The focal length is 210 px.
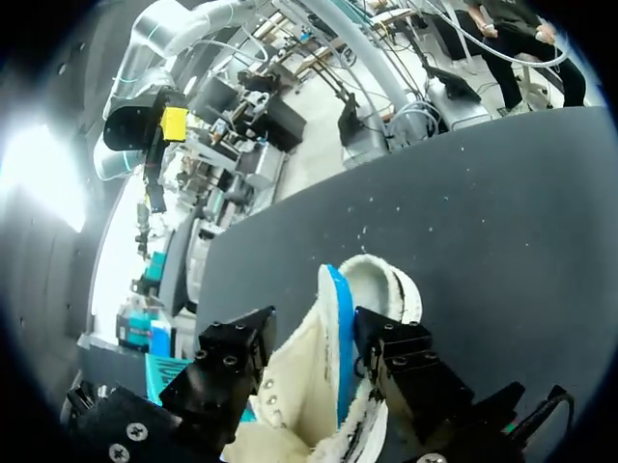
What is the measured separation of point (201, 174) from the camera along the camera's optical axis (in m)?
3.538

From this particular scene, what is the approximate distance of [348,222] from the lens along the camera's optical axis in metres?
0.243

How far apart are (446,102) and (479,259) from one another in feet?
3.062

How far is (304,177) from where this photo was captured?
173.0cm

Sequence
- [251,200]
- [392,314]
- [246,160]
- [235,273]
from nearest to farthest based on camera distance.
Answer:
1. [392,314]
2. [235,273]
3. [246,160]
4. [251,200]

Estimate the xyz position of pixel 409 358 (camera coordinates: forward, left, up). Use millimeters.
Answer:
(65, -38, -48)

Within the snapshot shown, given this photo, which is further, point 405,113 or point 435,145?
point 405,113

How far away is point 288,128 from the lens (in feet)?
6.281

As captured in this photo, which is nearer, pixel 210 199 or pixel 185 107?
pixel 185 107

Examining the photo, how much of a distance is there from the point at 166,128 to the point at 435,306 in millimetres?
281

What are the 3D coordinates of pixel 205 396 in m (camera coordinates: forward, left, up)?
(0.043, 0.035, -0.052)

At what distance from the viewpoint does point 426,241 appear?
0.553 feet

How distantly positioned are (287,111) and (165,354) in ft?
8.132

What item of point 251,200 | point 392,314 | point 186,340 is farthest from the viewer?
point 251,200

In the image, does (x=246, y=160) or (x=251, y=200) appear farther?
(x=251, y=200)

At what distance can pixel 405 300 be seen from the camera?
125 mm

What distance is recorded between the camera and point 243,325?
8.4 centimetres

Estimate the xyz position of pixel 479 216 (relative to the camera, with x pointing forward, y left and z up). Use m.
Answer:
(0.137, -0.146, 0.018)

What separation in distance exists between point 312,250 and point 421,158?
0.585 ft

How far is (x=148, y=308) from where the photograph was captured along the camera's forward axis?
352.8 cm

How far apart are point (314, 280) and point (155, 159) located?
27.0 centimetres

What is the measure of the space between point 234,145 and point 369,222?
2480 mm

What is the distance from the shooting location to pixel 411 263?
172mm
